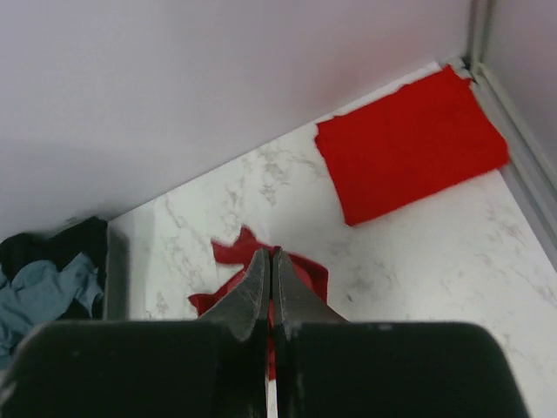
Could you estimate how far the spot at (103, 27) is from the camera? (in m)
0.413 metres or so.
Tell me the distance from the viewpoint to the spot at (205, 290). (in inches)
It's 26.5 inches away.
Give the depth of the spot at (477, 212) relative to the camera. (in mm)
I'd say 506 millimetres.
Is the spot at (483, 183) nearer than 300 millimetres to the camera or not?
No
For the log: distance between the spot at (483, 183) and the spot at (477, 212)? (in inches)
It's about 1.9 inches.
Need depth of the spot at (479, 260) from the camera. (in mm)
I'd say 489 millimetres.
